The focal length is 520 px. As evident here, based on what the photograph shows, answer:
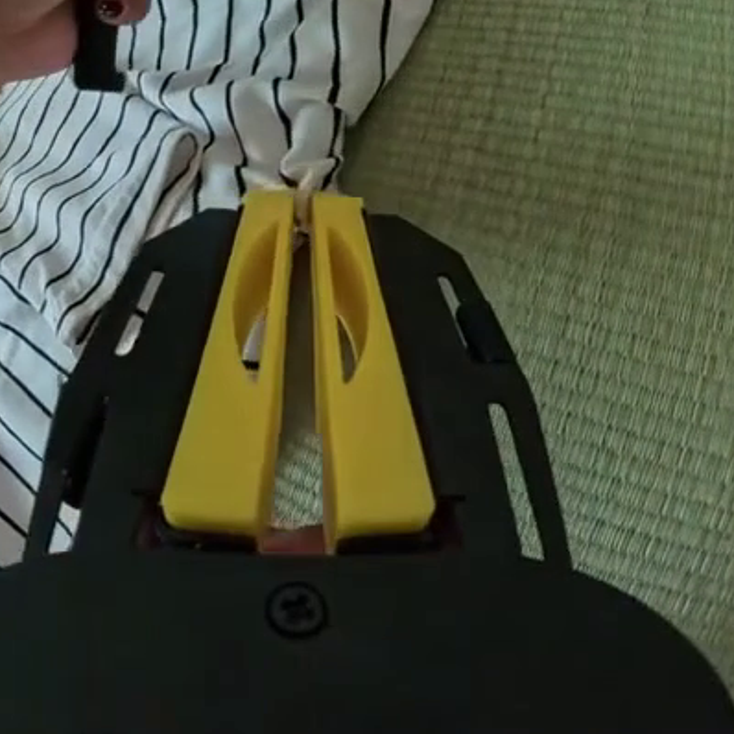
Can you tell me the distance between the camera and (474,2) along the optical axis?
0.181m

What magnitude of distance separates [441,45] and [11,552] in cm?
32.4

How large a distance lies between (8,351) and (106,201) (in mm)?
110

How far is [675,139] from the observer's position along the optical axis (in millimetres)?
153

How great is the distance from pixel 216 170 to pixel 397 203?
0.075 metres

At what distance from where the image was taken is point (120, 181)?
8.42 inches

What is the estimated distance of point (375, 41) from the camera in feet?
0.598

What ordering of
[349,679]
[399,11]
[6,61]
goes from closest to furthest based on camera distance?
[349,679] → [6,61] → [399,11]

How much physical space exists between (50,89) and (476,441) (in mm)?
328

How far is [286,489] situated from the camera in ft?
0.646

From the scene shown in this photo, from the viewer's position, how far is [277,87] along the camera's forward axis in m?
0.182

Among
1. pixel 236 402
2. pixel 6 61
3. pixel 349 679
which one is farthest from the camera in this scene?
pixel 6 61

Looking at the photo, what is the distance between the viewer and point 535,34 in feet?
0.565

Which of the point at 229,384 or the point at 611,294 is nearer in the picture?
the point at 229,384

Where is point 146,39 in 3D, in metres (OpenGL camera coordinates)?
(-0.126, 0.181, -0.234)

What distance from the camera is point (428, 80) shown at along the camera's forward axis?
0.616 ft

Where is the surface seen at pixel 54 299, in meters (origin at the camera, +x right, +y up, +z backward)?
(-0.150, 0.025, -0.221)

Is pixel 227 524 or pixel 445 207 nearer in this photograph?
pixel 227 524

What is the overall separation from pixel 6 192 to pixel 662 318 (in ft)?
1.132

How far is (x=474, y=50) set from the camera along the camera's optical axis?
0.594 feet

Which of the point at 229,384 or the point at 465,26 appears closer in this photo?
the point at 229,384

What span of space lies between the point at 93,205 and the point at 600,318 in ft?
0.740

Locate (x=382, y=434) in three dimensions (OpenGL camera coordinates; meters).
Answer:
(0.002, -0.010, -0.075)
